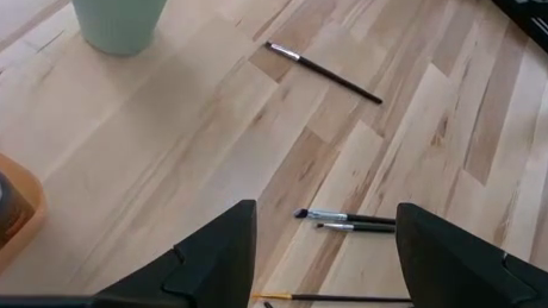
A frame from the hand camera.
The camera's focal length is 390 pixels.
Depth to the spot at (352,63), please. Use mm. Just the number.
425

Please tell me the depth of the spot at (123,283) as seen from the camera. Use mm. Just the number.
65

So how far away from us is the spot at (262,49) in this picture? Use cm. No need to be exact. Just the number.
39

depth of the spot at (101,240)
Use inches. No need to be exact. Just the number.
11

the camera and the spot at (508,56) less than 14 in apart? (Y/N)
N

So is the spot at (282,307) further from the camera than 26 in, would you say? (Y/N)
N

